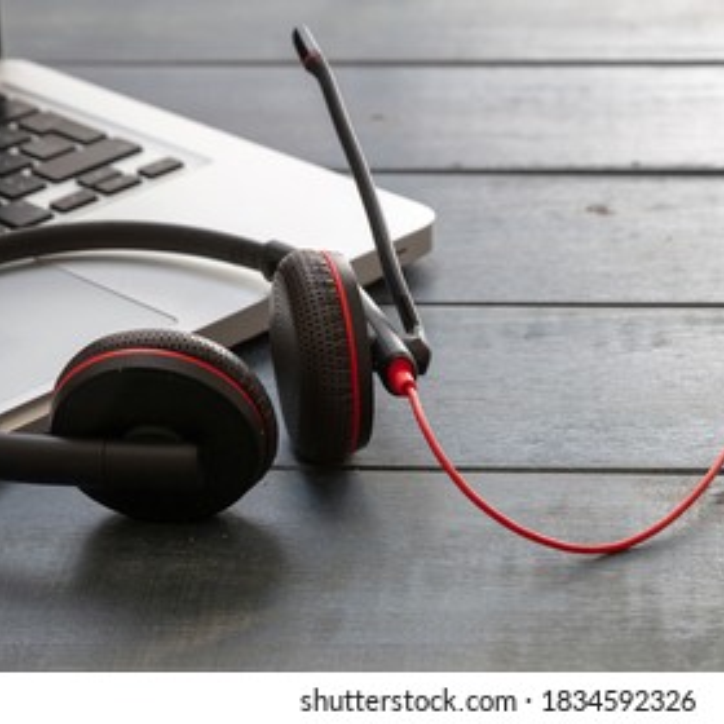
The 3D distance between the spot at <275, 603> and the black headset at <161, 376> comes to 7.0cm.
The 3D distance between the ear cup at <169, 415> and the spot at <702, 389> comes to 18.7cm.
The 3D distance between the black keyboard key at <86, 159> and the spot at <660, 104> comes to 24.4cm.
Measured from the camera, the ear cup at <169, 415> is 83.2cm away.
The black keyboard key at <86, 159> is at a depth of 105.5cm.
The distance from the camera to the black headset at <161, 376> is 82.4cm.
